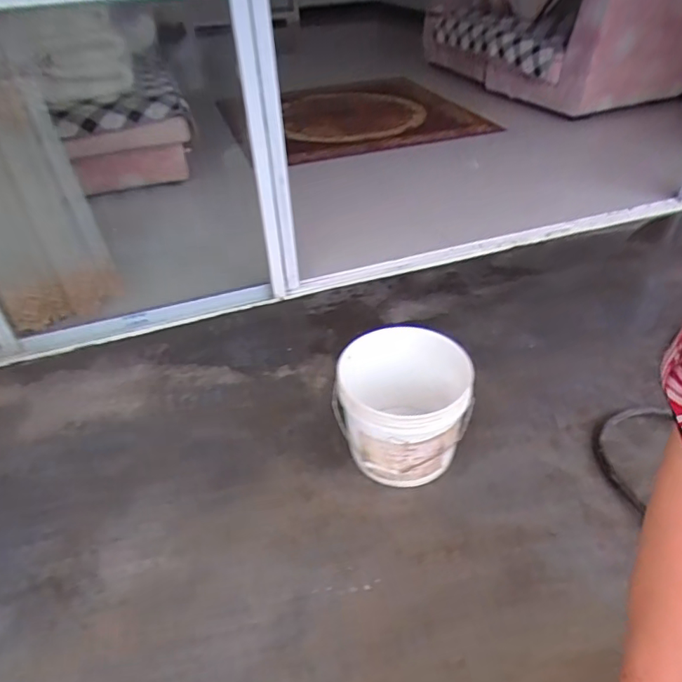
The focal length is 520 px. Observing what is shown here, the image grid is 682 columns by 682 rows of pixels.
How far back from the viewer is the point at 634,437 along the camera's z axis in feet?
4.617

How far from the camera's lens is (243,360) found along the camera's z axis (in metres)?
1.779

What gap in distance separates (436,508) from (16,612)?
96.1cm

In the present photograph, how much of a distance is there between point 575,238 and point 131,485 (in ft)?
7.095

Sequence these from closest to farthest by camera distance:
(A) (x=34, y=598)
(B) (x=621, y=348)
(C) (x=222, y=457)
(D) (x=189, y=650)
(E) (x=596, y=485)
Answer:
1. (D) (x=189, y=650)
2. (A) (x=34, y=598)
3. (E) (x=596, y=485)
4. (C) (x=222, y=457)
5. (B) (x=621, y=348)

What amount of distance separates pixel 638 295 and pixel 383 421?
1.410 metres

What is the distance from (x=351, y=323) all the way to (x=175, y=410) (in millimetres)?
719

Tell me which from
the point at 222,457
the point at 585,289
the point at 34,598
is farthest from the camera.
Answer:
the point at 585,289

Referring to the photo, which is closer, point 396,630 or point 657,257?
point 396,630

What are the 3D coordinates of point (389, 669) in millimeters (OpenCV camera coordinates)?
(91, 621, 978)

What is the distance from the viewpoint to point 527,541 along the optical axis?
1175 mm

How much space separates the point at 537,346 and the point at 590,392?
282mm

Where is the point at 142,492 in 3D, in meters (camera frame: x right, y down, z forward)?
(-0.518, 0.395, 1.344)

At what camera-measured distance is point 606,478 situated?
1338mm

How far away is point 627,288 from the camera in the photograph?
2.020 meters

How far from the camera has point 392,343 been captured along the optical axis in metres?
1.323

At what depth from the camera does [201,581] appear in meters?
1.138

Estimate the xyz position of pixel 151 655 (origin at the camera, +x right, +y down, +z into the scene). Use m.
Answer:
(-0.375, 0.623, 1.023)

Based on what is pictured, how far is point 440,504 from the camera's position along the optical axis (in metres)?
1.273

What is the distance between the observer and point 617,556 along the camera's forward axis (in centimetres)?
113.1

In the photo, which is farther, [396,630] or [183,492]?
[183,492]

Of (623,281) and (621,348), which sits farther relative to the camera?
(623,281)

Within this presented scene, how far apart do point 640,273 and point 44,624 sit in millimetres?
2293
